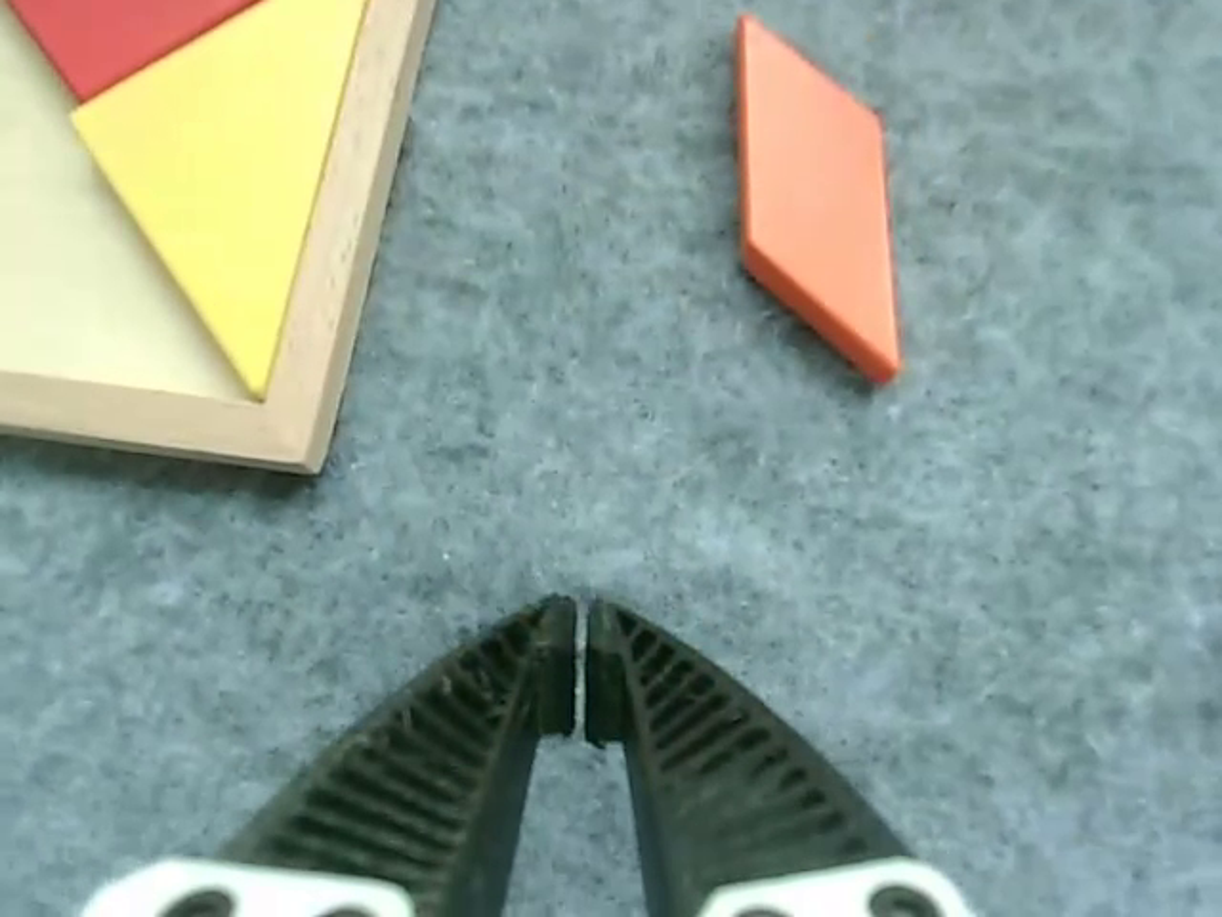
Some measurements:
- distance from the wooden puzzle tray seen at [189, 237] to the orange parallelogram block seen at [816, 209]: 11 centimeters
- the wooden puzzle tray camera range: 15 centimeters
